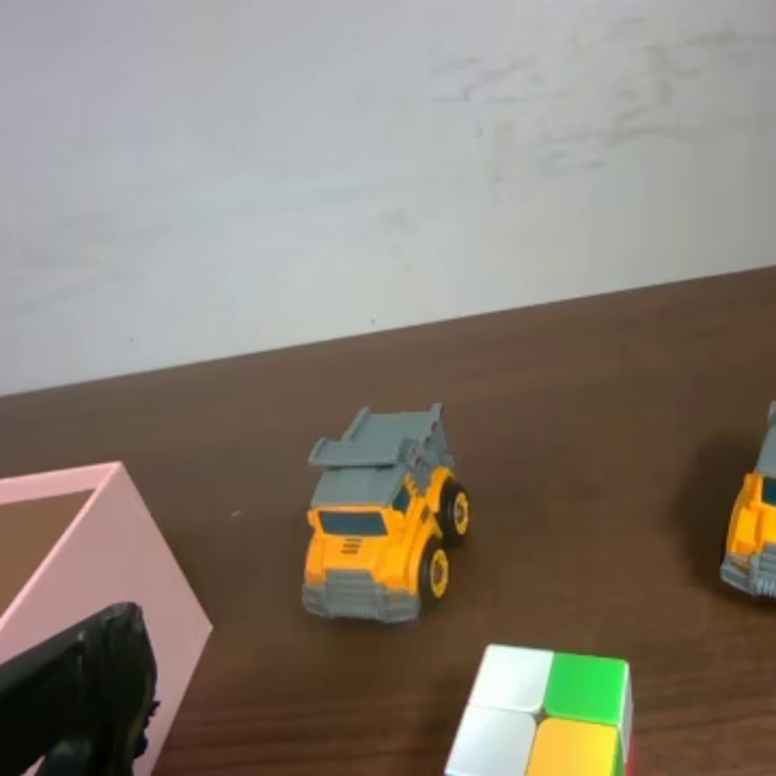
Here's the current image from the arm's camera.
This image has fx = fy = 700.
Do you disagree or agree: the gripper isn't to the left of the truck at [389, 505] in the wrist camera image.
agree
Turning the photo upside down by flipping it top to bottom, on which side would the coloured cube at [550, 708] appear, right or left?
right
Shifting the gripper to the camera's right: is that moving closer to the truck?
no
